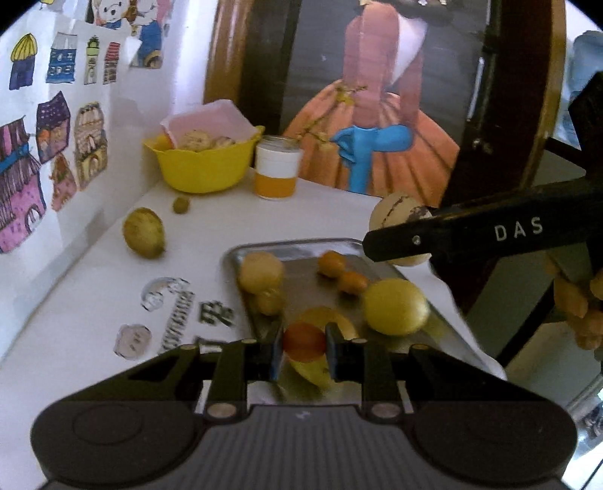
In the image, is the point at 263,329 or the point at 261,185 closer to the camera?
the point at 263,329

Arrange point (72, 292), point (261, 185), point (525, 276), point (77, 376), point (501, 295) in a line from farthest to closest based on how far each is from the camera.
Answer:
point (501, 295) > point (525, 276) > point (261, 185) > point (72, 292) > point (77, 376)

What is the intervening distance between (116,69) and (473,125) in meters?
0.986

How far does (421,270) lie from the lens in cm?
37.3

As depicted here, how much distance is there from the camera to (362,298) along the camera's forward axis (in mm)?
303

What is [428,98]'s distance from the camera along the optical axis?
696mm

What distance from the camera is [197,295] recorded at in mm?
267

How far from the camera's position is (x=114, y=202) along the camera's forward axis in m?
0.343

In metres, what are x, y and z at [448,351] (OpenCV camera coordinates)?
(0.146, 0.090, 0.244)

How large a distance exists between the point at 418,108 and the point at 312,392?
2.769ft

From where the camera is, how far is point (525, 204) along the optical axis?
75 mm

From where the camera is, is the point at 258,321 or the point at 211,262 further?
the point at 211,262

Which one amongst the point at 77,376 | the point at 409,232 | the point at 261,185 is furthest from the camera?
the point at 261,185

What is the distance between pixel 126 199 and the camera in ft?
1.253

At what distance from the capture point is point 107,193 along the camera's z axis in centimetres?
31.8

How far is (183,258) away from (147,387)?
0.270m

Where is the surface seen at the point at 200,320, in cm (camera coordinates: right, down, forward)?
(-9.5, 5.4, 24.1)

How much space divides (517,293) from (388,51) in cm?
82.0

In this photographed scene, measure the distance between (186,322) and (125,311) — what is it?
6.5cm

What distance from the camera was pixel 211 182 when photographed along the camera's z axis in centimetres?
43.8

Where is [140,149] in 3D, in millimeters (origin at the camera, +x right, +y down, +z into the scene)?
(-284, -194, 398)

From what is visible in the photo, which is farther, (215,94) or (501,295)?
(501,295)

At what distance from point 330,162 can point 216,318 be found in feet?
2.259
